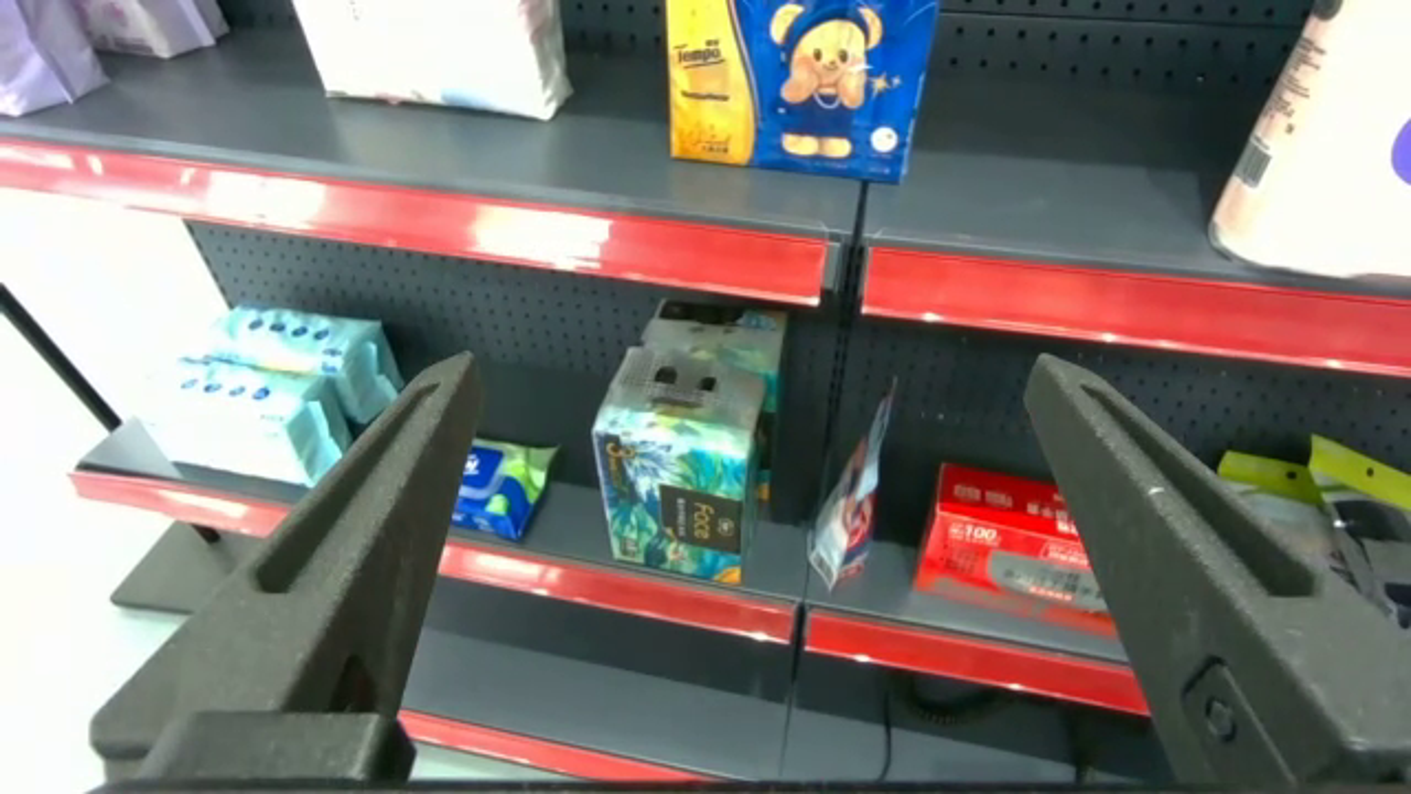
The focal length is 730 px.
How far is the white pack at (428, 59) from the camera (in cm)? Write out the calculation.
Physical size ≈ 20.3 cm
Edges: (314, 59), (565, 59)
Size in the image = 565 − 314 = 251 px
Distance from the camera = focal length × physical size ÷ size in the image = 730 × 20.3 ÷ 251 = 59.0 cm
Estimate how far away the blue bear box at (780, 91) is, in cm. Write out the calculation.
Physical size ≈ 15.8 cm
Edges: (671, 91), (920, 91)
Size in the image = 920 − 671 = 249 px
Distance from the camera = focal length × physical size ÷ size in the image = 730 × 15.8 ÷ 249 = 46.3 cm
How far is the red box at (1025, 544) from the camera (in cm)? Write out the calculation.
Physical size ≈ 11.2 cm
Edges: (1013, 599), (1040, 483)
Size in the image = √((1040 − 1013)² + (599 − 483)²) = 119 px
Distance from the camera = focal length × physical size ÷ size in the image = 730 × 11.2 ÷ 119 = 68.7 cm
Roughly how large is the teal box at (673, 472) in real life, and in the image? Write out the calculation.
Physical size ≈ 21.2 cm
Edges: (665, 569), (684, 353)
Size in the image = √((684 − 665)² + (569 − 353)²) = 217 px
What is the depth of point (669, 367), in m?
0.654
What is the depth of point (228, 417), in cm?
77.5
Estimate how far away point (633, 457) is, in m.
0.619
